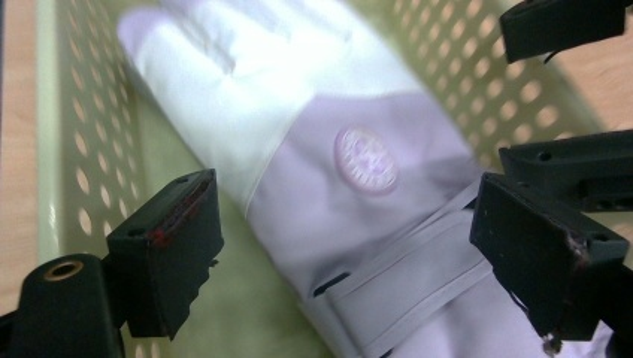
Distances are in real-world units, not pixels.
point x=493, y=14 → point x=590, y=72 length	16.6 centimetres
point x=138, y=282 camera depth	6.1 centimetres
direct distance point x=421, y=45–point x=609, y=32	11.9 centimetres
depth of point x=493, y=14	17.6 centimetres
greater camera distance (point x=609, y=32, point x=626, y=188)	point x=609, y=32
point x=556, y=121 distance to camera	15.8 centimetres
